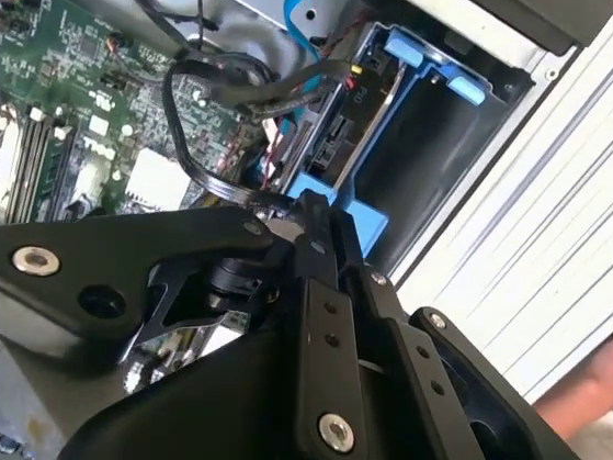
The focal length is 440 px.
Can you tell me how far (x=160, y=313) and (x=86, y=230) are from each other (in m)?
0.024

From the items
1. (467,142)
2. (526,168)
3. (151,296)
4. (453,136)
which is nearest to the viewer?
(151,296)

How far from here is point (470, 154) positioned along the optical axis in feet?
0.677

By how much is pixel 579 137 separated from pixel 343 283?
314mm

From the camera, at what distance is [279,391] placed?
0.075 meters

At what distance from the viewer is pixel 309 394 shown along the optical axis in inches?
2.71

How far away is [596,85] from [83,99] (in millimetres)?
394

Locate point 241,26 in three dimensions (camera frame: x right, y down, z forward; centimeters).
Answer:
(-4.7, -14.8, 31.9)

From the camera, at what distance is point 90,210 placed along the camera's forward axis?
1.243 feet

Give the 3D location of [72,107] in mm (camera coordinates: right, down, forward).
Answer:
(-185, -97, 342)

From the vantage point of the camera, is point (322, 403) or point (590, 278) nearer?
point (322, 403)

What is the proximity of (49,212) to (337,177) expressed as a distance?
288 millimetres

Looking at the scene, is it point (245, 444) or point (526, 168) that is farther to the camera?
point (526, 168)

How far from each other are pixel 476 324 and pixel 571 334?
9.9cm

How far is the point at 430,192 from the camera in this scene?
0.755 ft

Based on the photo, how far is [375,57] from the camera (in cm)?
18.9

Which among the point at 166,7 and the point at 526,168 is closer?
the point at 166,7

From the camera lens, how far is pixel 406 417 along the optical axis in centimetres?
7.9

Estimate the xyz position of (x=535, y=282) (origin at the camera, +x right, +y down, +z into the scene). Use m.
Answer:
(0.217, 0.050, 0.408)

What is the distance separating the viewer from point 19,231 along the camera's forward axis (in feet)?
0.244

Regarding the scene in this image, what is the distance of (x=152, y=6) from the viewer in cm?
31.9

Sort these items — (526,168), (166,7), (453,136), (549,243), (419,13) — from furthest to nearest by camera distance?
(549,243), (526,168), (166,7), (453,136), (419,13)

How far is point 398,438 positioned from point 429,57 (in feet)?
0.552
